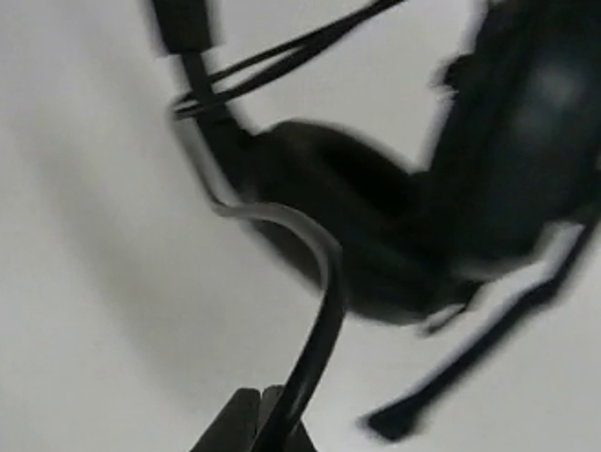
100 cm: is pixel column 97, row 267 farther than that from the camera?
No
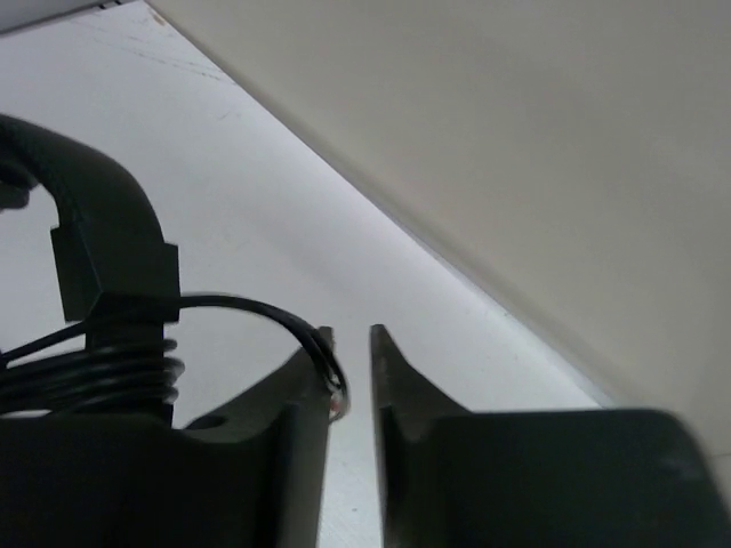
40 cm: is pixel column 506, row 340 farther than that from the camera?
Yes
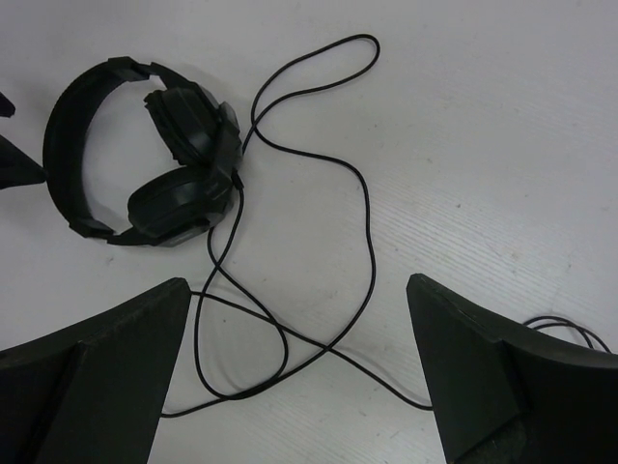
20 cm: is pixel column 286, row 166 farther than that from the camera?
Yes
